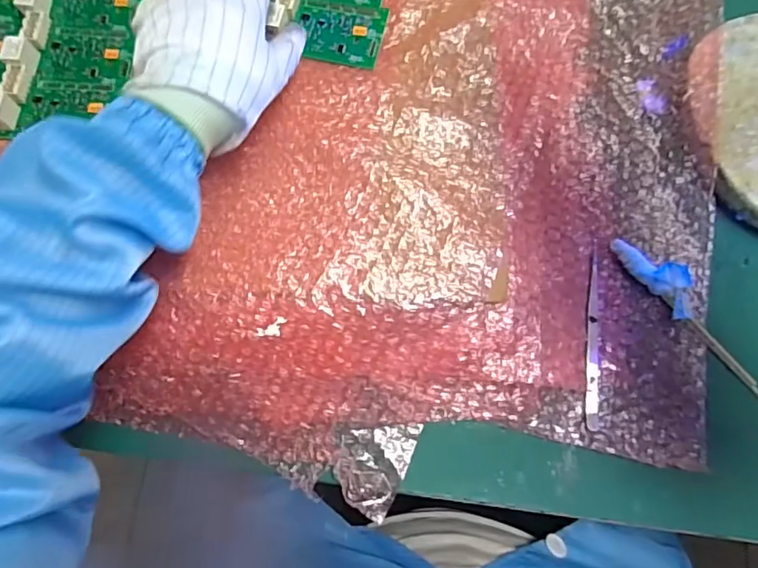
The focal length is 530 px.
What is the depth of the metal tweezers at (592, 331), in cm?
38.3
